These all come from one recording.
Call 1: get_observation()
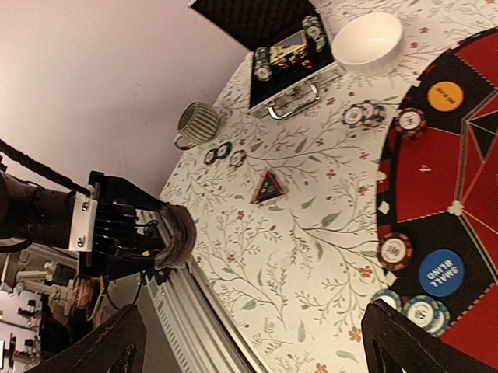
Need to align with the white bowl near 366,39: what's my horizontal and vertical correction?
Depth aside, aligning with the white bowl near 366,39 needs a move of 18.6cm to the right and 14.8cm up.
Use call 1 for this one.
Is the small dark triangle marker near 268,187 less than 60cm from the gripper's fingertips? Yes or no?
yes
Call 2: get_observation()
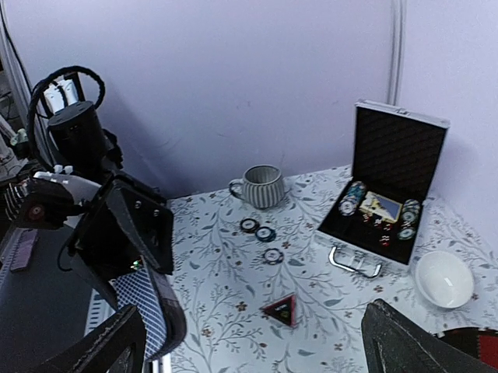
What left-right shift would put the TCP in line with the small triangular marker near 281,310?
The side-to-side move that centers the gripper on the small triangular marker near 281,310 is 5.3cm to the right.
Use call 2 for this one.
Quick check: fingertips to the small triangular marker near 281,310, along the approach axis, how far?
The approach-axis offset between the TCP and the small triangular marker near 281,310 is 22.2cm.
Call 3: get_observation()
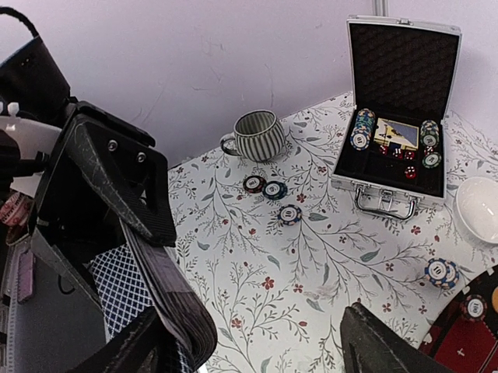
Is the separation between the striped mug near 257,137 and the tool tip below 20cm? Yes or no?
no
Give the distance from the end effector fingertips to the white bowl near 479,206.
Measured at the fingertips, my distance to the white bowl near 479,206 is 43.0cm.
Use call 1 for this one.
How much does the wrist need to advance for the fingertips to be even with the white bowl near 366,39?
The along-axis distance from the fingertips to the white bowl near 366,39 works out to 35.3cm.
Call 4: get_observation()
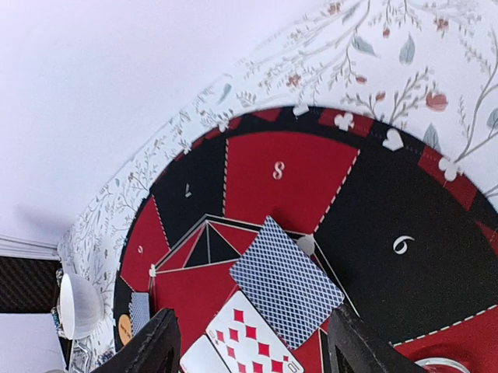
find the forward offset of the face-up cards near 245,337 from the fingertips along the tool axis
The axial distance from the jaws to the face-up cards near 245,337 is 5.7cm.
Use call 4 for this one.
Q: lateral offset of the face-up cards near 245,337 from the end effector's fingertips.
To be in line with the face-up cards near 245,337, the fingertips should slide 0.5cm to the left.
